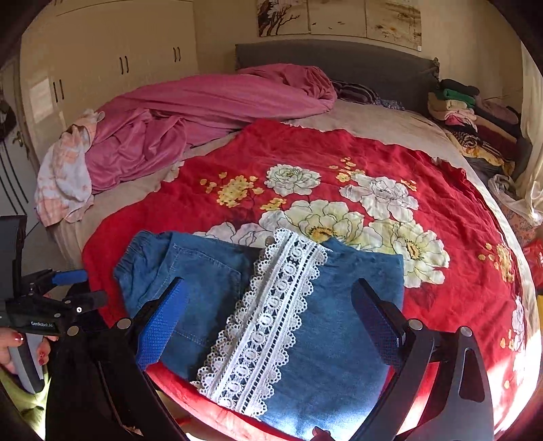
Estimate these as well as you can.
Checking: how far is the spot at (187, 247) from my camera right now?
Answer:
24.6 centimetres
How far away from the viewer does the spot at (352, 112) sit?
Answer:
104.1 centimetres
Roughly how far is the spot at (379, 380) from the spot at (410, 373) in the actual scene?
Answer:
15.7 centimetres
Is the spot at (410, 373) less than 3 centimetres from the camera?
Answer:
no
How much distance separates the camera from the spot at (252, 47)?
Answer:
170.7 centimetres
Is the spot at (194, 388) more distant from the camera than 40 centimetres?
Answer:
no
